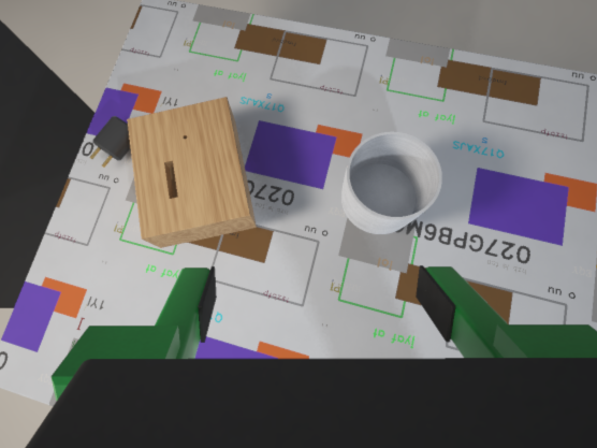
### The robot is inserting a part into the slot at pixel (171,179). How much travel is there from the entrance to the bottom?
1.7 cm.

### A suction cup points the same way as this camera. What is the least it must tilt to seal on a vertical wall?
77 degrees.

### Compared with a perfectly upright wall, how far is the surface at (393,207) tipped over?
90 degrees.

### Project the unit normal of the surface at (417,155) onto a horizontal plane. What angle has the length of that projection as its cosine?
1 degree.

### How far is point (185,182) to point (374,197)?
20.2 cm.

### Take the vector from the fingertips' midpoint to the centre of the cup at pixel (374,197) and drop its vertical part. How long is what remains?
14.0 cm.

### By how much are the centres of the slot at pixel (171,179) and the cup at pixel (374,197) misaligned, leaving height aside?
21.7 cm.

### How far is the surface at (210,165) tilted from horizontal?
0 degrees.

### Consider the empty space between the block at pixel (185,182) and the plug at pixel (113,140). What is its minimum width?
0.5 cm.

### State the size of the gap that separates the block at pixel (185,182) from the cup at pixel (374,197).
9.6 cm.

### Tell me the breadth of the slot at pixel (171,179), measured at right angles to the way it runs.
0.9 cm.

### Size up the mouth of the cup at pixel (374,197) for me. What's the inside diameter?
8.0 cm.

